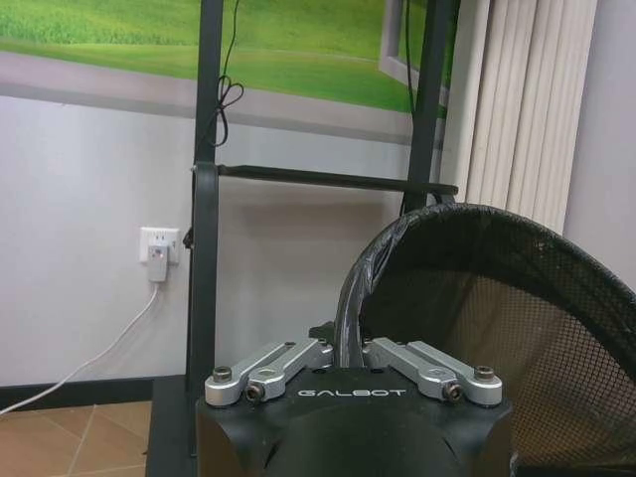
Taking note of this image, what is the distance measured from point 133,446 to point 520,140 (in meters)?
1.17

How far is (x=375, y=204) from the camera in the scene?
1.08 meters

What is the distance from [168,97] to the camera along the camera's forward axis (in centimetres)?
88.3

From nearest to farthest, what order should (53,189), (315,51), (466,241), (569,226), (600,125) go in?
(466,241)
(53,189)
(315,51)
(600,125)
(569,226)

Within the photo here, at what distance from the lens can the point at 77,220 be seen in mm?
870

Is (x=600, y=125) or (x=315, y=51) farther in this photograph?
(x=600, y=125)

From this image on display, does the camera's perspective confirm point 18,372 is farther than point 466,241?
Yes

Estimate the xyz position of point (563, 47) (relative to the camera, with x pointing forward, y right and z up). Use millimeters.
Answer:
(1009, 637, 515)

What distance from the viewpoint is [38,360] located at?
0.90 meters

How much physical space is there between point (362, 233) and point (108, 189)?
637 mm

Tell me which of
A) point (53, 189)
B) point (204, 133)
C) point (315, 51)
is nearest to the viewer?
point (204, 133)

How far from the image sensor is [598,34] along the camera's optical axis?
1.05m

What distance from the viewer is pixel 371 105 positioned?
1.03 m

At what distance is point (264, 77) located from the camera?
36.99 inches

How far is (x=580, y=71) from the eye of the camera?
103.8cm

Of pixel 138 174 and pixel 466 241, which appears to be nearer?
pixel 466 241

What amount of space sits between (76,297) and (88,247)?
121 mm

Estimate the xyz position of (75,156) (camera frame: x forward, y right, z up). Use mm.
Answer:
(847, -534, 193)

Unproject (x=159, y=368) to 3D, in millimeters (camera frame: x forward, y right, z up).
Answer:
(981, -403, -311)

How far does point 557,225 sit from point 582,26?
52.4 centimetres

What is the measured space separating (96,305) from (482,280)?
2.963 ft

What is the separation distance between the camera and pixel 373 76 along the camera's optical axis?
1020 mm

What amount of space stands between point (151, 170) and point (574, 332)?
34.46 inches
